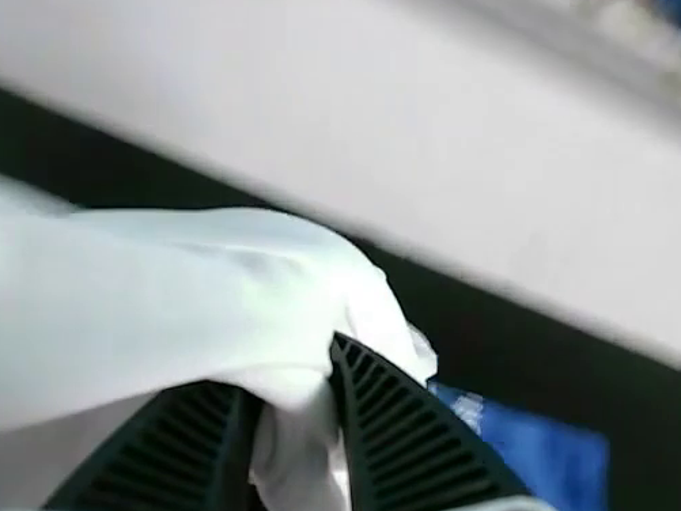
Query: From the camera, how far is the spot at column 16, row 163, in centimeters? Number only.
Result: 39.9
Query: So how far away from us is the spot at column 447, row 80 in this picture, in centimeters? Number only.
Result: 52.3
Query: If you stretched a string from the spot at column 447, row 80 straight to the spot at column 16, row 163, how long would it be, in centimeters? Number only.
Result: 33.9
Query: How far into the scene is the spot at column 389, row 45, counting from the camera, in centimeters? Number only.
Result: 50.2
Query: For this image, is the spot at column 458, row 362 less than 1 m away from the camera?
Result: Yes
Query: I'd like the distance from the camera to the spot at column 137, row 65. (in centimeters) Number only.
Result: 46.0
